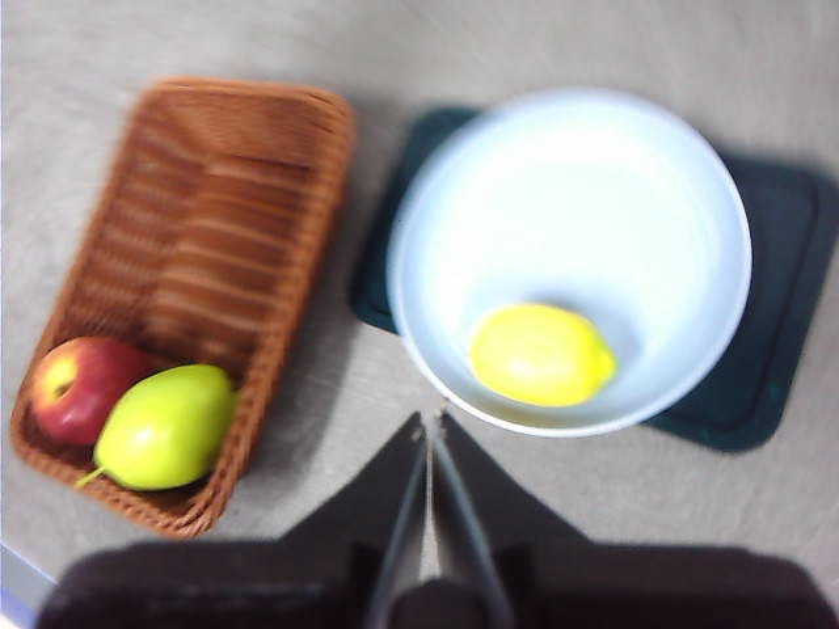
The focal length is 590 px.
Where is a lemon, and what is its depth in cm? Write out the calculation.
Location: (540, 353)
Edges: (474, 335), (613, 375)
Size in the image = sqrt((613 - 474)^2 + (375 - 335)^2) = 145 px
True size: about 7.4 cm
Distance from the camera = focal length * true size / size in the image = 590 * 7.4 / 145 = 30.1 cm
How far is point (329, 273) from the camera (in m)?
0.418
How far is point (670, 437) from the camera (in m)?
0.319
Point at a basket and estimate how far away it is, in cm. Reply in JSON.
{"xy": [210, 224], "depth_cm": 45.6}
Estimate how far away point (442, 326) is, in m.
0.363
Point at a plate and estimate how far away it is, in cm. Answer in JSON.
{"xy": [577, 171], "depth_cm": 35.9}
